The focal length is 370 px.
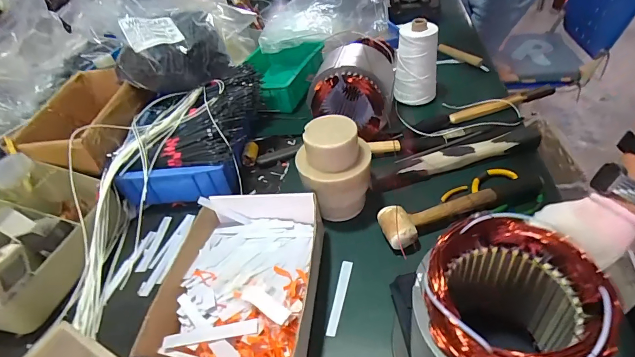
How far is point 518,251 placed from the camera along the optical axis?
340 mm

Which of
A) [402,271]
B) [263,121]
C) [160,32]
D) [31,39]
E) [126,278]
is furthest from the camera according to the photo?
[31,39]

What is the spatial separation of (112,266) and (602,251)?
2.221 ft

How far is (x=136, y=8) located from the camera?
2.405ft

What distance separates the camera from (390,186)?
62.7cm

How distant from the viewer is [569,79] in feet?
4.560

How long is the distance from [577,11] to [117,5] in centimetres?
181.8

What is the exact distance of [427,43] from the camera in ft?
2.387

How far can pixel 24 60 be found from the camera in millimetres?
1088

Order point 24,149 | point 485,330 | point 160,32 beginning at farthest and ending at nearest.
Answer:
point 160,32 > point 24,149 > point 485,330

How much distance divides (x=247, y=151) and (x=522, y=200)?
0.502 m

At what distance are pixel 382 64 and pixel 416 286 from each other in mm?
521

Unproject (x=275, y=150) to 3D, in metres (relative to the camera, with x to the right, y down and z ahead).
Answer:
(-0.086, -0.057, 0.766)

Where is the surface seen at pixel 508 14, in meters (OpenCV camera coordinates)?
(0.692, -0.591, 1.290)

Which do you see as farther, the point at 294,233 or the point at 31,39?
the point at 31,39

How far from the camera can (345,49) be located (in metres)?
0.723

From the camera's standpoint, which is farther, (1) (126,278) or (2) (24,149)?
(2) (24,149)

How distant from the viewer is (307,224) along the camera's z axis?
1.855ft

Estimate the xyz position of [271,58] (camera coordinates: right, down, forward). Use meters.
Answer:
(-0.125, -0.331, 1.018)

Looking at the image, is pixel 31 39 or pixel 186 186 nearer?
pixel 186 186

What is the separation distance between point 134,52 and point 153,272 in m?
0.411

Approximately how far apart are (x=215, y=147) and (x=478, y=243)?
0.440 m

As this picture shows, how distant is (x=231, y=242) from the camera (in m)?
0.540
